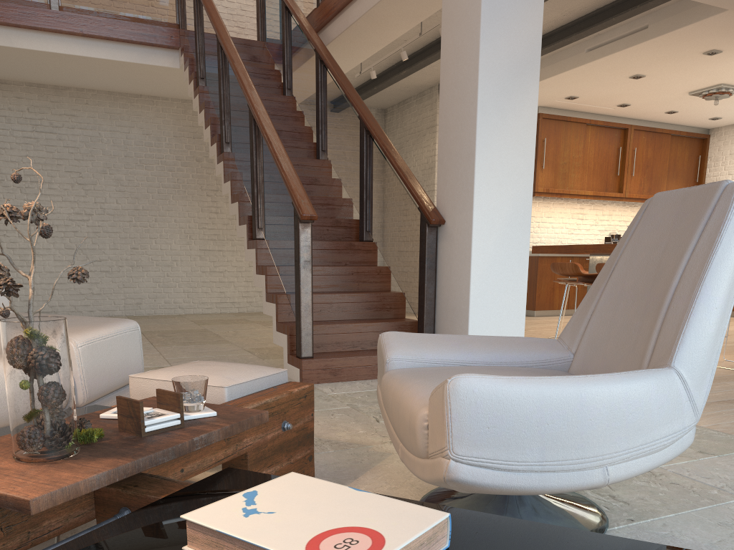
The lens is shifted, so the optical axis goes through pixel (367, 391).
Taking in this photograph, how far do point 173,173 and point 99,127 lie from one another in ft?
3.36

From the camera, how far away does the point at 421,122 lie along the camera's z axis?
28.3 feet

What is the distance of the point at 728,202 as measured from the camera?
1643 millimetres

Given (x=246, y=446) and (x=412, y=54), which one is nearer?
(x=246, y=446)

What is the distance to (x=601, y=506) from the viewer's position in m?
2.03

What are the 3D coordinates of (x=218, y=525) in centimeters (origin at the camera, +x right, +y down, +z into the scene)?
(-22, 19, 91)

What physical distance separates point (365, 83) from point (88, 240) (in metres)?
4.17

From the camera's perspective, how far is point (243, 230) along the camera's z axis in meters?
4.99

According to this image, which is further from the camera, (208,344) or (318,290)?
(208,344)

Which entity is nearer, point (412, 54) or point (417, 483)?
point (417, 483)

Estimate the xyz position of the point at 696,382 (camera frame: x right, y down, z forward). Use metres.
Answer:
(0.85, -0.02, 1.61)

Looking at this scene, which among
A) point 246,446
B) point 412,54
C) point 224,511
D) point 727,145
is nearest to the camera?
point 224,511

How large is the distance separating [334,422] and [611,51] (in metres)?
5.46

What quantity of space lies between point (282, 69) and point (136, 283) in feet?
11.7

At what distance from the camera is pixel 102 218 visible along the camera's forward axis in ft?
27.0

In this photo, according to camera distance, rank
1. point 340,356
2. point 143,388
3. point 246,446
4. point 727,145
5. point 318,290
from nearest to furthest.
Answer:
point 246,446
point 143,388
point 340,356
point 318,290
point 727,145

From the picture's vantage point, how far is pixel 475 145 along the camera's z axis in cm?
376

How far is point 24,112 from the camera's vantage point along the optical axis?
7.64 m

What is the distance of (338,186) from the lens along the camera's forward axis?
5.61m

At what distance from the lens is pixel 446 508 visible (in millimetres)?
1121

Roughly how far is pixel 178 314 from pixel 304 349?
545cm

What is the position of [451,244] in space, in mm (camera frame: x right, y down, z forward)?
(550, -960, 4083)

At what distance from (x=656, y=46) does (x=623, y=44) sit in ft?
1.00
